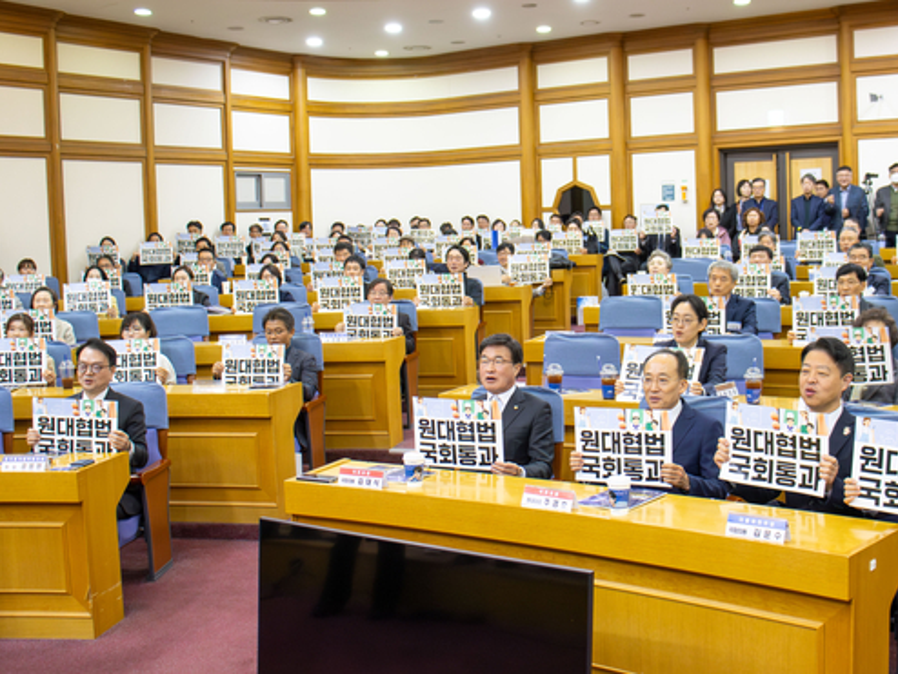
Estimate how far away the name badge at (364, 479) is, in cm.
320.3
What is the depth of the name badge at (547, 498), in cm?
283.0
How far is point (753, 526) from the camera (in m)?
2.432
